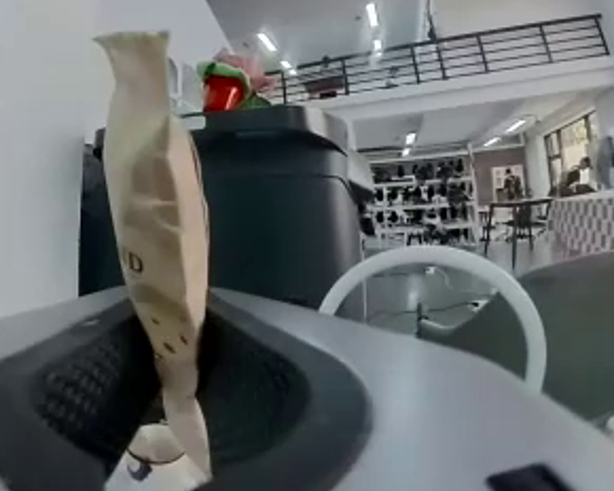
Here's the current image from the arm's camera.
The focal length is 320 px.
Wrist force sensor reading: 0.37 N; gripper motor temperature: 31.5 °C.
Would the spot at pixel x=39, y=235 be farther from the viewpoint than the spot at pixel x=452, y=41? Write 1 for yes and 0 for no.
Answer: 0
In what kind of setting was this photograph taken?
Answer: A large indoor room with an upper-level balcony
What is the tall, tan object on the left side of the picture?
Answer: It is a narrow paper-like package with dark printing on it.
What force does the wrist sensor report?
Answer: 0.37 N
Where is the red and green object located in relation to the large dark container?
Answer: On top of the container
